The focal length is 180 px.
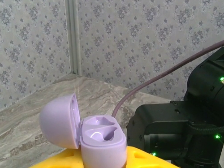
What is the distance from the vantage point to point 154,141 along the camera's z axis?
202 millimetres

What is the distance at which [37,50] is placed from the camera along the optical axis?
70.5 cm

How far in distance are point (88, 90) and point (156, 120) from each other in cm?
55.6

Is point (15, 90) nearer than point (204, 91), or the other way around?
point (204, 91)

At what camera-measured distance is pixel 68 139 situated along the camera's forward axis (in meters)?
0.069

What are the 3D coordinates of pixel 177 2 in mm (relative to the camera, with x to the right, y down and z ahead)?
(222, -278, 620)

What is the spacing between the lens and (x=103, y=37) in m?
0.801

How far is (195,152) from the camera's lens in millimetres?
220

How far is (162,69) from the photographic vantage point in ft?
2.404

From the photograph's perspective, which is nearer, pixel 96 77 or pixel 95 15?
pixel 95 15

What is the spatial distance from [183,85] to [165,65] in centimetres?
10.6

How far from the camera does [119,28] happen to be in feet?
2.462

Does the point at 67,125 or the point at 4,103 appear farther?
the point at 4,103

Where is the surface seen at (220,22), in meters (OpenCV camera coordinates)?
(0.347, -0.196, 0.588)

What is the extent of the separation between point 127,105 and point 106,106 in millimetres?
78

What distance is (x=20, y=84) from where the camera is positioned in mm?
665
